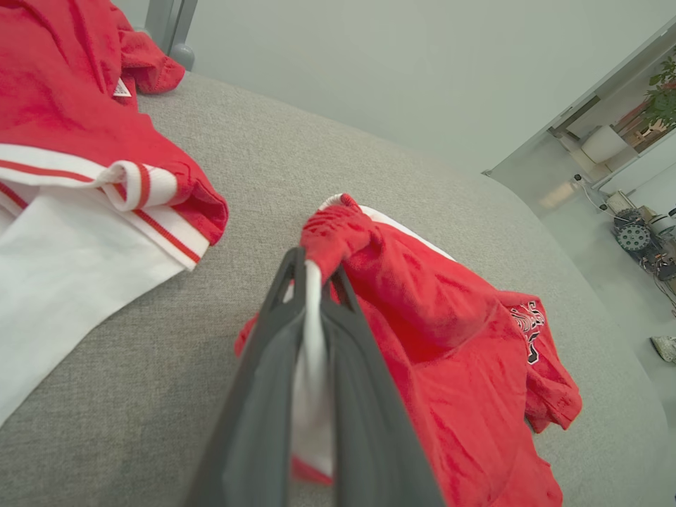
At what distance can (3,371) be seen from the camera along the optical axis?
10.4 cm

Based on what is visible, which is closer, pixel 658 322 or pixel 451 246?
pixel 451 246

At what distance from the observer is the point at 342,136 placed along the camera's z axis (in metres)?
0.387

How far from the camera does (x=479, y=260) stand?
383 mm

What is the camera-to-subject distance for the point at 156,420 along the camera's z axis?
133mm

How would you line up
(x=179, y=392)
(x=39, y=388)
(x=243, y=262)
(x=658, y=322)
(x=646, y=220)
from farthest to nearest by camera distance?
(x=646, y=220) > (x=658, y=322) > (x=243, y=262) > (x=179, y=392) > (x=39, y=388)

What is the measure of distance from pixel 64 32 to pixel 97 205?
0.126 metres

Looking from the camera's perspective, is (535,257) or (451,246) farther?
(535,257)

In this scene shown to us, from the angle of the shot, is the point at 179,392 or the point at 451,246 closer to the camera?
the point at 179,392

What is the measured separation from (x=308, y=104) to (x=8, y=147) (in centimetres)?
63.7

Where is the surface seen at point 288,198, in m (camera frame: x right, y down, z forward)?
(-0.037, -0.041, 0.253)

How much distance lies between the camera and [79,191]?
0.115m

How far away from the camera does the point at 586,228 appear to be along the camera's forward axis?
2.605 meters

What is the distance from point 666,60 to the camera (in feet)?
11.164

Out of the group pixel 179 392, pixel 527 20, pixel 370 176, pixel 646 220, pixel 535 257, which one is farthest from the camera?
pixel 646 220

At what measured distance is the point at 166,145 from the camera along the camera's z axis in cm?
13.1

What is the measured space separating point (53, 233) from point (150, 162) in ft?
0.150

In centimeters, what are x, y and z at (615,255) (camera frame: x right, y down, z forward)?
(194.2, 1.5, 256.2)

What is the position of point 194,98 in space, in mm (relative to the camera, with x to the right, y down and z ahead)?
(-120, -130, 270)

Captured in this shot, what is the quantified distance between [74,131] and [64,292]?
6.5 centimetres

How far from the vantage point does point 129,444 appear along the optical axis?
0.124 m

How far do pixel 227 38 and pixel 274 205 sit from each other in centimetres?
45.3

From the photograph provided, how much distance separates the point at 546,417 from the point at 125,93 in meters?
0.390
